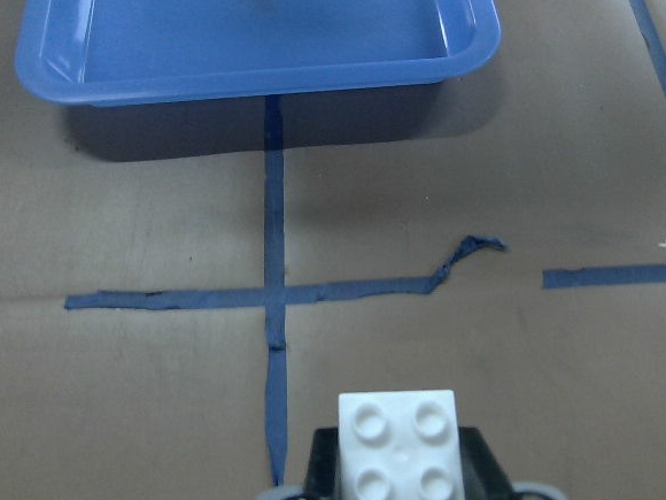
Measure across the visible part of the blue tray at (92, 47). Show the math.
True size ≈ 26.0 cm
Opposite edges: (17, 48), (496, 48)
Apparent size = 496 - 17 = 479 px
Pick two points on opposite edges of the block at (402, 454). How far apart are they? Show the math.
True size ≈ 3.1 cm
Opposite edges: (340, 458), (459, 452)
Apparent size = √((459 - 340)² + (458 - 452)²) = 119 px
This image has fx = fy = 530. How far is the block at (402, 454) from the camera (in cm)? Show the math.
Depth = focal length · true size / apparent size = 530 · 3.1 / 119 = 13.8 cm
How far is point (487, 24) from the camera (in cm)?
29.9
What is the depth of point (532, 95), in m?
0.32
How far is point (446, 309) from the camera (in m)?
0.26
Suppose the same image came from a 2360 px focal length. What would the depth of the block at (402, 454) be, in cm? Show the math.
Depth = focal length · true size / apparent size = 2360 · 3.1 / 119 = 61.5 cm
